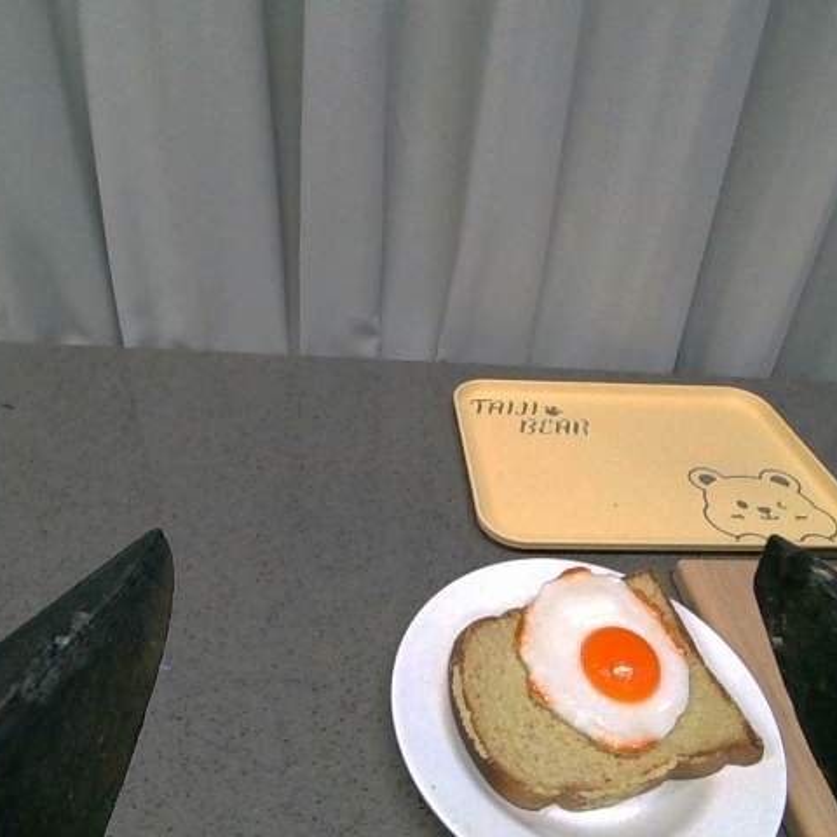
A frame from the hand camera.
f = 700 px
Input: how much further forward from fingertips to the plate @ [738, 801]
Use mm.
Output: 118
Input: how far is the plate @ [738, 801] off the gripper centerline, left or right, in mm? Count left as positive.
Output: -155
Input: What's the tool-frame vertical offset between the gripper's line and the plate @ [738, 801], in mm? Use signs: + is down.
Output: +253
